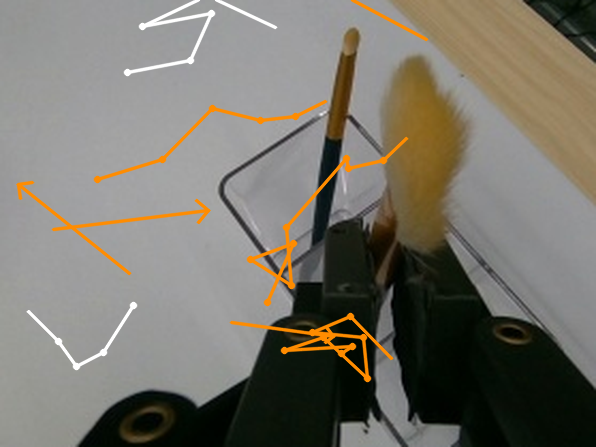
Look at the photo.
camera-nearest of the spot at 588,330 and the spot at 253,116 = the spot at 588,330
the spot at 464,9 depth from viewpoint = 14.3 in
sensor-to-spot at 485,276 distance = 10.3 in
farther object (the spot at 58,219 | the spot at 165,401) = the spot at 58,219
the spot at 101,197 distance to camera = 12.2 in
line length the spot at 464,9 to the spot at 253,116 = 7.8 in
